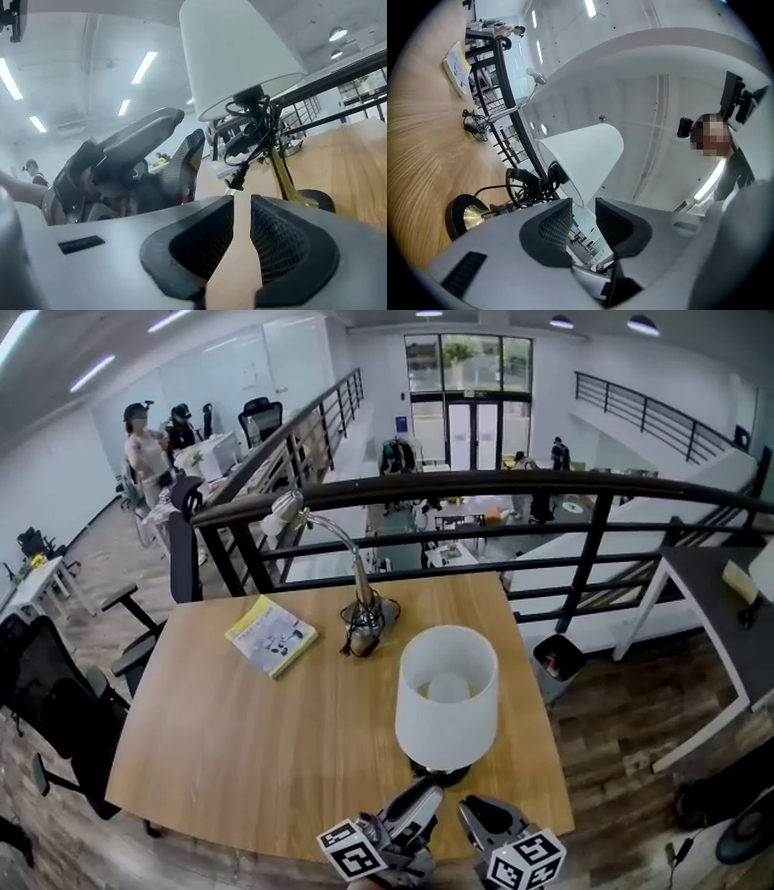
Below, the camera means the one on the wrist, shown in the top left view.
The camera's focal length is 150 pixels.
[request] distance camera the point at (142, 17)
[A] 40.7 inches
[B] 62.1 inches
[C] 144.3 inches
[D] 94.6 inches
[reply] A
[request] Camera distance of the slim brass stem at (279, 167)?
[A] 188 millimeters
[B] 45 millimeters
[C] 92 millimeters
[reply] A
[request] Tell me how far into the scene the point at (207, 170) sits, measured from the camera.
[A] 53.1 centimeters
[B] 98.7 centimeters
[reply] B
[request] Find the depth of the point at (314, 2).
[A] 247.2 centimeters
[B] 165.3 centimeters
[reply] B
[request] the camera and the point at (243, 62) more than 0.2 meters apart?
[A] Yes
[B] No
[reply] B
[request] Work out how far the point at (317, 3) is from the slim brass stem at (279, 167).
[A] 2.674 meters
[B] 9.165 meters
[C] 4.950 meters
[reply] C
